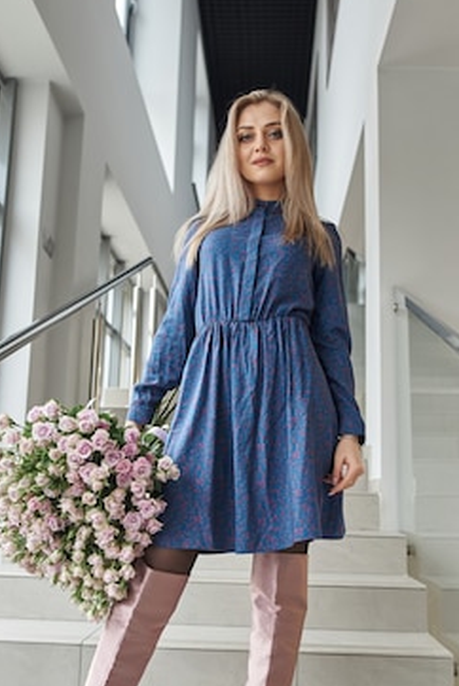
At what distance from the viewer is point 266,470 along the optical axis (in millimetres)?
1545

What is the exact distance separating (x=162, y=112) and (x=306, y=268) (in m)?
6.20

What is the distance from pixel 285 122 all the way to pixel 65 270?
2.13 meters

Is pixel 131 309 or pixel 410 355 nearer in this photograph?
pixel 410 355

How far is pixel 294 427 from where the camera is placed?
1567 mm

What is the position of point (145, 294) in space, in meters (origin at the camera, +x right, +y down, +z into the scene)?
(-0.51, -0.29, 4.74)

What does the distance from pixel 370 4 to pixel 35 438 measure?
11.1ft

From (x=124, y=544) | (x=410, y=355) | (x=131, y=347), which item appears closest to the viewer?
(x=124, y=544)

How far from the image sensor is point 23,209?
3.46 m

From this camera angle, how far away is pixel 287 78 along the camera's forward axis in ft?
36.2

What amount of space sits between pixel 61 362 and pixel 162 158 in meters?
4.29

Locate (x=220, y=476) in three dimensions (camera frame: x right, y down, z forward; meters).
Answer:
(-0.02, 0.27, 1.57)

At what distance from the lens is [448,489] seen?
96.8 inches

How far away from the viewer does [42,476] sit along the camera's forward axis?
1.50 m

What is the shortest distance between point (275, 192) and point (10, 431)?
0.78 m

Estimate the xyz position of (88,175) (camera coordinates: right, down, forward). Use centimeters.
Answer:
(-72, -85, 404)

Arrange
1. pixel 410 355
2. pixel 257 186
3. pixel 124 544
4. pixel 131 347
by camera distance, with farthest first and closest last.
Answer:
1. pixel 131 347
2. pixel 410 355
3. pixel 257 186
4. pixel 124 544

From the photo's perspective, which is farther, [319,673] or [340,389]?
[319,673]

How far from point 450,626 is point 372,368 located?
167 centimetres

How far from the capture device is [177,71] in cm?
752

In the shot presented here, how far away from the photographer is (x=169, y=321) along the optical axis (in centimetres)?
174

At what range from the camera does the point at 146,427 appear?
1679 millimetres

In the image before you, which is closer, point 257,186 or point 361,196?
point 257,186
